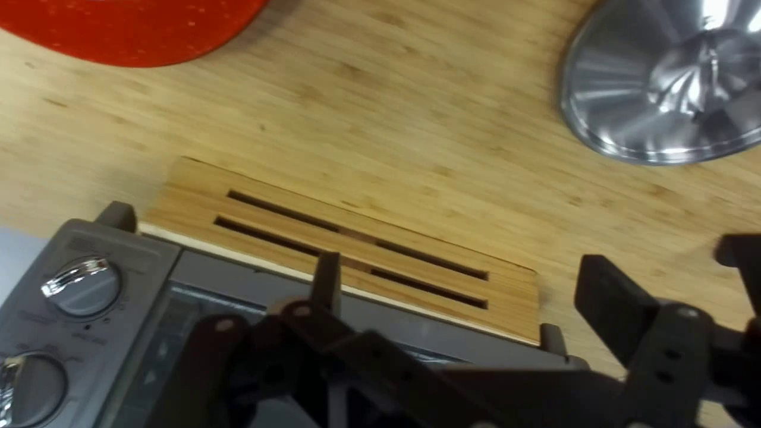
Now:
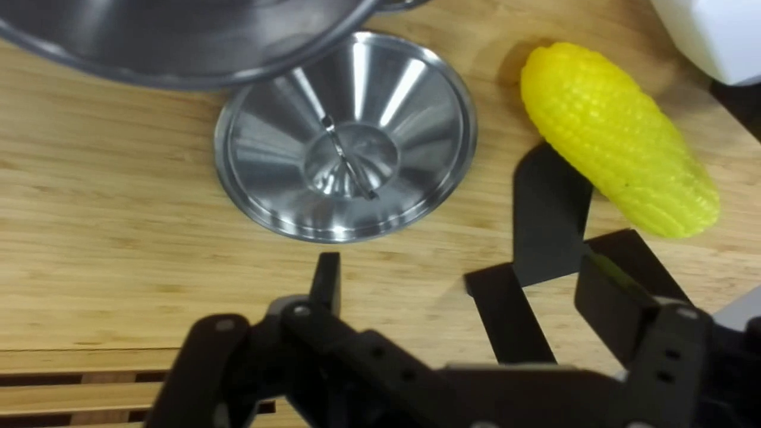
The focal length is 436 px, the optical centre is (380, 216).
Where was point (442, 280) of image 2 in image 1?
[696, 234]
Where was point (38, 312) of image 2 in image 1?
[335, 165]
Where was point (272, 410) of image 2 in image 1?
[492, 306]
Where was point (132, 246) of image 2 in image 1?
[440, 121]
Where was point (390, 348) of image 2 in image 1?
on the gripper
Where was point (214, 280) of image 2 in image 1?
[483, 173]
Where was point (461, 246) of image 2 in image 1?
[742, 201]
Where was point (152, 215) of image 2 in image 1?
[475, 94]
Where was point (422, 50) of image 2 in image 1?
out of view
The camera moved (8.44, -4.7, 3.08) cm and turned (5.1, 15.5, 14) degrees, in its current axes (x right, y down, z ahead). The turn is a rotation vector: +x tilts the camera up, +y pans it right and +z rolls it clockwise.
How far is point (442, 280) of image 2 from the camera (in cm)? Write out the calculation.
Same point in image 1: (696, 234)
Lens distortion: small
Corrected for the turn = (696, 234) rotated by (-5.1, -15.5, -14) degrees = (544, 214)
Disparity in x = 544 - 442 = 102 px
Pixels from centre = 544 - 380 = 164 px
Depth = (focal length * move right - pixels from centre * move ahead) / disparity = (436 * 8.44 - 164 * 3.08) / 102 = (3679.84 - 505.12) / 102 = 3174.72 / 102 = 31.1 cm
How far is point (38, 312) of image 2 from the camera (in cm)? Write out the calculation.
Same point in image 1: (335, 165)
Lens distortion: small
Corrected for the turn = (335, 165) rotated by (-5.1, -15.5, -14) degrees = (204, 230)
Disparity in x = 204 - 38 = 166 px
Pixels from centre = 204 - 380 = -176 px
Depth = (focal length * move right - pixels from centre * move ahead) / disparity = (436 * 8.44 - (-176) * 3.08) / 166 = (3679.84 - (-542.08)) / 166 = 4221.92 / 166 = 25.4 cm
